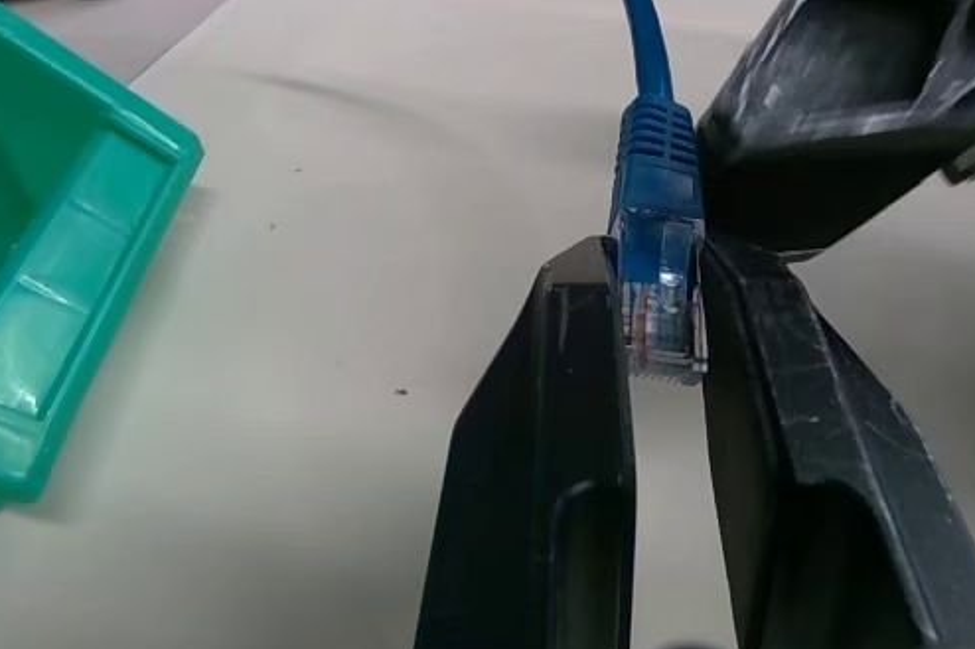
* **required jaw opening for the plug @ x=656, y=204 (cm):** 1
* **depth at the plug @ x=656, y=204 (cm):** 10
